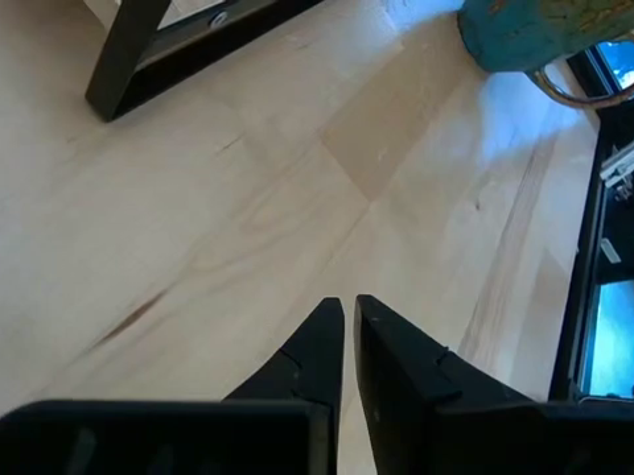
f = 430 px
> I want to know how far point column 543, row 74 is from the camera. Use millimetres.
about 354mm
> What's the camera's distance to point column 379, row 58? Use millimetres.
about 269mm
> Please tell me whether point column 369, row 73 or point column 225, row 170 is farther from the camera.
point column 369, row 73
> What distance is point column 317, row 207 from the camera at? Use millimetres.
about 201mm
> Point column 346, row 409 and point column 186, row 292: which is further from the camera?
point column 346, row 409
